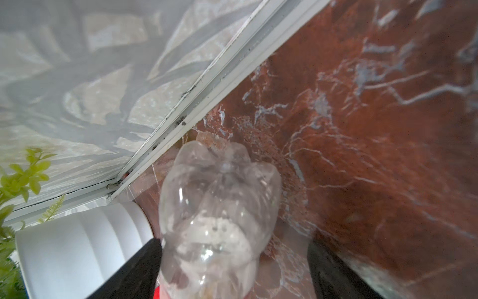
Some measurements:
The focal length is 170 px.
Give the lateral move that would center the gripper on the flowerpot near (73, 250). Report lengths in cm. Leave out the unit. Positive means right. Answer: -17.2
How far up or down in the gripper frame must the TCP shift to be aligned with the flowerpot near (73, 250), in cm? Leave out the unit. Use signs: + is down. Answer: 8.2
how far is the flowerpot near (73, 250) in front of gripper along the direction its pointing
Report lengths in cm. Leave out the unit. Answer: 5.2
